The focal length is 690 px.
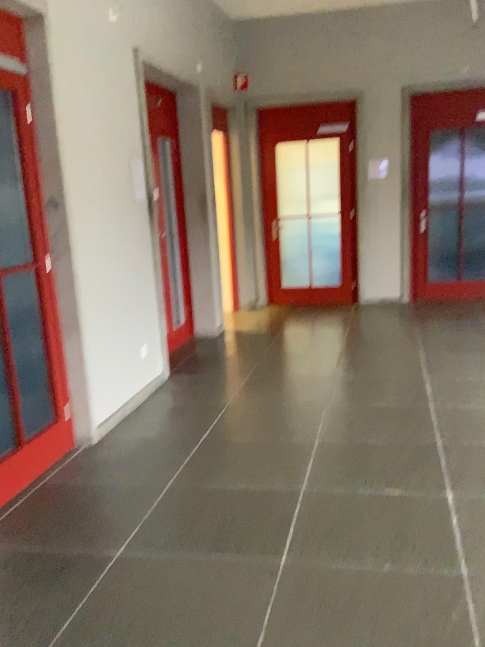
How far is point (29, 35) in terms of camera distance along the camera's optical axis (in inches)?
140

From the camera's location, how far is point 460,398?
4654 mm

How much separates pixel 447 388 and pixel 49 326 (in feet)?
9.15

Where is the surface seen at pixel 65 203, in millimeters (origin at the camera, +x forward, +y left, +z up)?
(3874, 988, 668)

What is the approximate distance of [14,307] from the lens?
3.72 meters

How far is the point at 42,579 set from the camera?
2.64 m

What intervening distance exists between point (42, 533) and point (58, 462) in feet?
2.78

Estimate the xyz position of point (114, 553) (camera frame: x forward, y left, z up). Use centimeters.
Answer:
(282, 53, -95)

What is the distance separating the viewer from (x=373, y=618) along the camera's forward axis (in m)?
2.29

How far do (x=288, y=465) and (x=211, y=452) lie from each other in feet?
1.62

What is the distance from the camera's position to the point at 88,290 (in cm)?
422

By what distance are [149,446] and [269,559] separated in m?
1.56

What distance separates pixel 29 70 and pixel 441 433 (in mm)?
3019

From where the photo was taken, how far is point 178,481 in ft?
11.5

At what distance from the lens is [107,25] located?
4582mm

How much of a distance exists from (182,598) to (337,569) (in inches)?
23.7

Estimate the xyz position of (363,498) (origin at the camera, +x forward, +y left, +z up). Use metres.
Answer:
(3.22, -0.57, -0.83)

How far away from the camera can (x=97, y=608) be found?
2434mm
